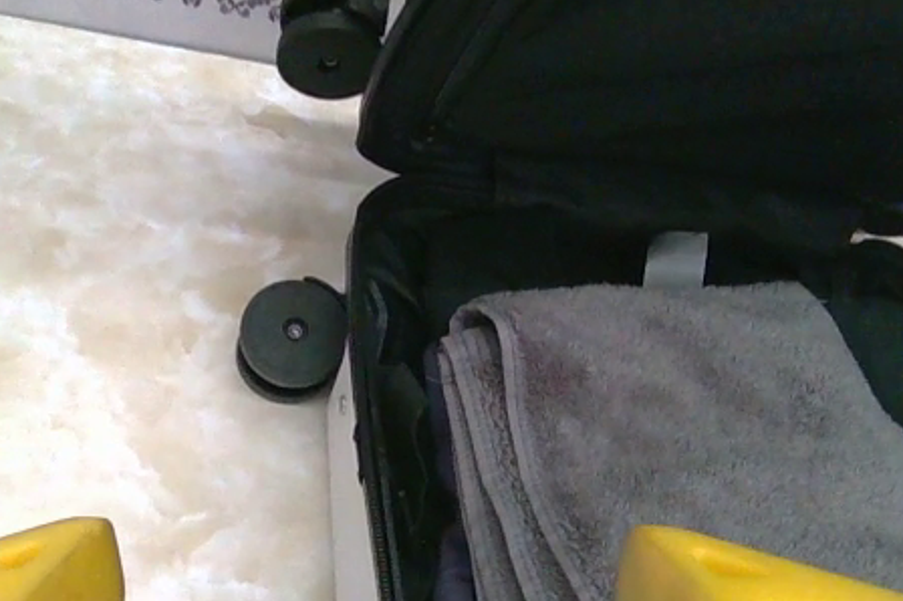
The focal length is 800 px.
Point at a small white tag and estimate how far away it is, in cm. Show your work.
Pixel: (680, 255)
Edge pixels: (648, 260), (706, 260)
Size in the image = 706 - 648 = 58 px
Real size ~ 3.0 cm
Distance = focal length * real size / size in the image = 800 * 3.0 / 58 = 41.4 cm
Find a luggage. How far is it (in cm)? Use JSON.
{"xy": [714, 13], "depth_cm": 29.6}
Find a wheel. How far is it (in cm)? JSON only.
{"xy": [333, 9], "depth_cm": 40.7}
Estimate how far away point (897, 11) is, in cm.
29.9
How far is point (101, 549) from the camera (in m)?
0.087
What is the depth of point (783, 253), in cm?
44.1
